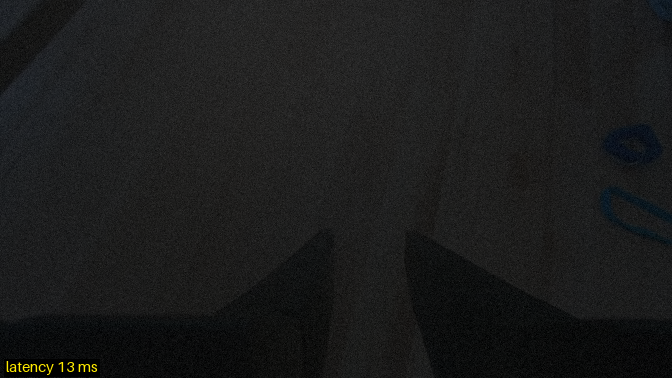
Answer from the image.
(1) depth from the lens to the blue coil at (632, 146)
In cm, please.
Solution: 31.8 centimetres or so.
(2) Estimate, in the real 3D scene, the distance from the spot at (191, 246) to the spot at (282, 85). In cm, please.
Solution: I'd say 14.9 centimetres.
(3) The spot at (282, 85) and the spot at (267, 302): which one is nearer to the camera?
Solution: That would be the spot at (267, 302).
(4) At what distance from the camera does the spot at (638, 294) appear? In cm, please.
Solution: About 26.7 centimetres.
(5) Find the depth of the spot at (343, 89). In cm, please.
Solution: 29.5 centimetres from the camera.
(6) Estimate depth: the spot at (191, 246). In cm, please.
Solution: The depth is 23.2 centimetres.
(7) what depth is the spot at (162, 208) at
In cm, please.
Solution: About 23.8 centimetres from the camera.
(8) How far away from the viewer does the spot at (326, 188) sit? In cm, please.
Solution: The camera is 26.1 centimetres from the spot at (326, 188).
